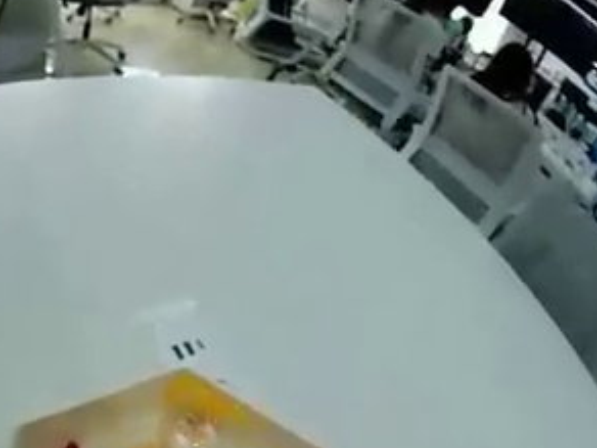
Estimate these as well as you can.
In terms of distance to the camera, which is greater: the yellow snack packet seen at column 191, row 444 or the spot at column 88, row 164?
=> the spot at column 88, row 164
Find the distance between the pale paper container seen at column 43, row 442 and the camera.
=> around 19.0 centimetres
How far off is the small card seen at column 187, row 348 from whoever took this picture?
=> around 30.8 centimetres
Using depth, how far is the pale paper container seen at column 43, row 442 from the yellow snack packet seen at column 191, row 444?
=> around 8.9 centimetres
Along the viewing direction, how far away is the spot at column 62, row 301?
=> around 29.0 centimetres
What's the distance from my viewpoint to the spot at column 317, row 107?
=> around 84.1 centimetres
